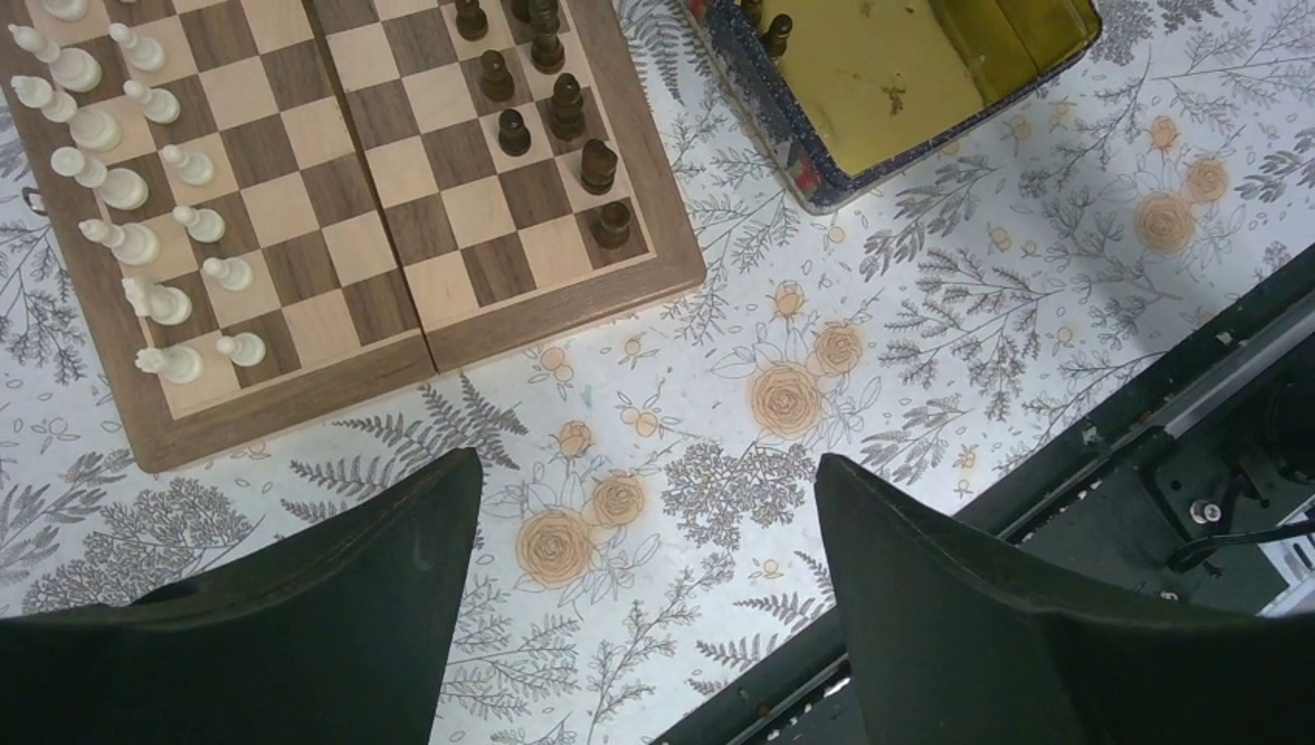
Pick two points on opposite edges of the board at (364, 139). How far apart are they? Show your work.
Physical size ≈ 28.8 cm
Edges: (61, 246), (625, 49)
Apparent size = sqrt((625 - 61)^2 + (246 - 49)^2) = 597 px
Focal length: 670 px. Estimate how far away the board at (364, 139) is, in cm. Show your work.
Distance from the camera = focal length * physical size / apparent size = 670 * 28.8 / 597 = 32.3 cm
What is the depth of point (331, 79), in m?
0.328
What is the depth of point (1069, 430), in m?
0.394
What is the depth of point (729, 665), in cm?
35.4
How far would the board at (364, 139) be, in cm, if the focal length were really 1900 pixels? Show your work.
Distance from the camera = focal length * physical size / apparent size = 1900 * 28.8 / 597 = 91.7 cm
